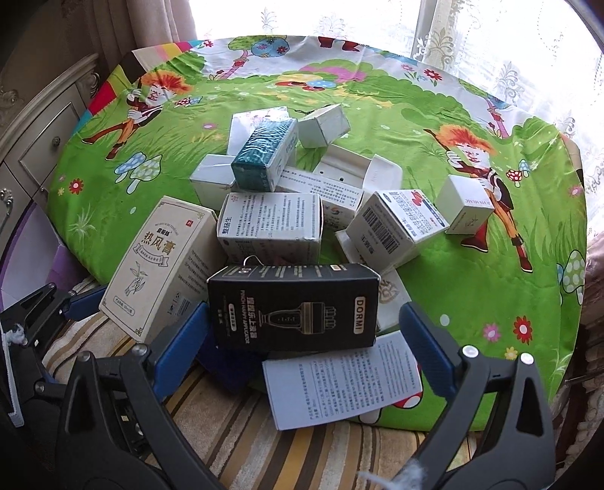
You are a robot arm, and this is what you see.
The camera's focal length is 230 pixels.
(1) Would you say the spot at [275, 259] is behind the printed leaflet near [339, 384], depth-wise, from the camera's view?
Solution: Yep
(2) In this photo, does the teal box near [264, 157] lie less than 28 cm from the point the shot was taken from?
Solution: Yep
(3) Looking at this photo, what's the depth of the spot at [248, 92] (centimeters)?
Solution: 34.7 cm
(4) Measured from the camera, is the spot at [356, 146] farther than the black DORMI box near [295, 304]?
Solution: Yep
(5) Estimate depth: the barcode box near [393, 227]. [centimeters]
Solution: 12.6 cm
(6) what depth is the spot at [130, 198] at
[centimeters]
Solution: 21.3 cm
